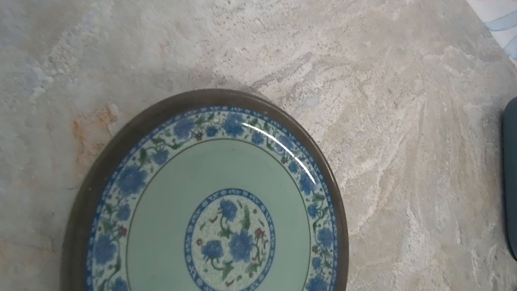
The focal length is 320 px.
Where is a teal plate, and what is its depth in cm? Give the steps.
Location: (206, 231)
Opposite edges: (63, 250), (346, 262)
Span in pixels = sqrt((346 - 63)^2 + (262 - 250)^2) = 283 px
True span: about 14.8 cm
Distance = focal length * true span / span in pixels = 320 * 14.8 / 283 = 16.7 cm
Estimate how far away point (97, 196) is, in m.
0.133
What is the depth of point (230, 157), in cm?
18.5
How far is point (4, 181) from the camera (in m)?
0.127
